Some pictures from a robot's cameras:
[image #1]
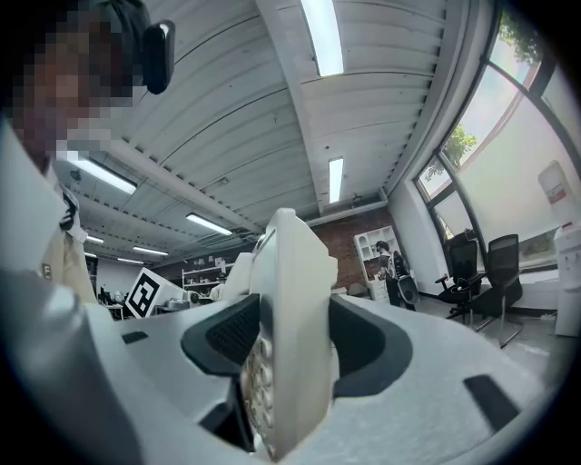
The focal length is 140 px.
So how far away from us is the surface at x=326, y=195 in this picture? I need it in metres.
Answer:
I'd say 3.09m.
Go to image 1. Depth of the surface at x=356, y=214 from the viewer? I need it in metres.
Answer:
Maybe 3.70m.
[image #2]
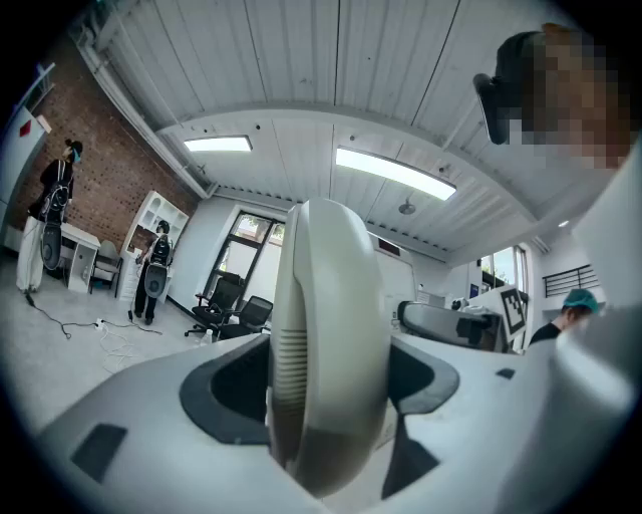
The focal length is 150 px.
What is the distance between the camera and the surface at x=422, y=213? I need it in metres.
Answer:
Close to 2.03m.
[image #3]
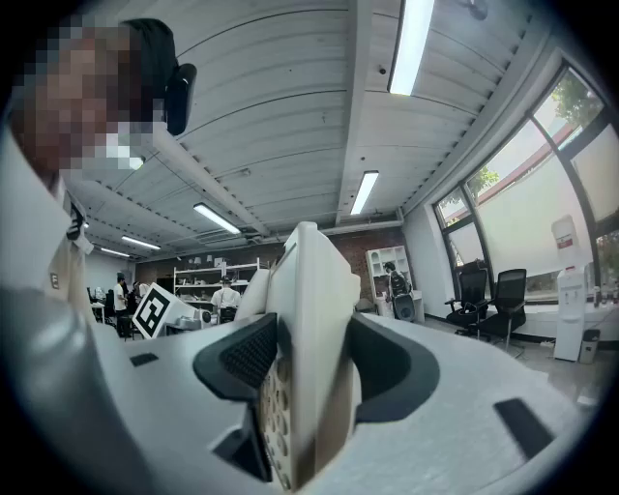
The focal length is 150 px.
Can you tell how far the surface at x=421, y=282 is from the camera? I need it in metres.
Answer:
I'd estimate 3.14m.
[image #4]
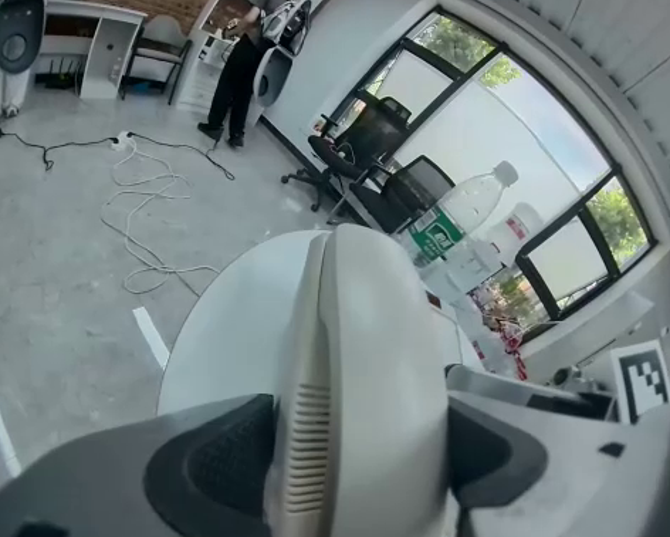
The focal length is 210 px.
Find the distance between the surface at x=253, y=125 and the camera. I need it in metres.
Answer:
Roughly 2.38m from the viewpoint.
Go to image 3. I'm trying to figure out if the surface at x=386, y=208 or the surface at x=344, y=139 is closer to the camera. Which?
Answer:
Should be the surface at x=344, y=139.
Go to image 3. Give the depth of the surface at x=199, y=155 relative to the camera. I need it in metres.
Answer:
Depth: 1.39m.
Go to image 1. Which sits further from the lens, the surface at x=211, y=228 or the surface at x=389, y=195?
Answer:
The surface at x=389, y=195 is farther.
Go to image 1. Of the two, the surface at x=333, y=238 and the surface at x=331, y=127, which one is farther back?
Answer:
Looks like the surface at x=333, y=238.
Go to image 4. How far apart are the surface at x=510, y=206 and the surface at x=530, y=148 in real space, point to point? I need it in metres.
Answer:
I'd say 0.64m.
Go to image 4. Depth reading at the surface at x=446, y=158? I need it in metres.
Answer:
The depth is 1.93m.
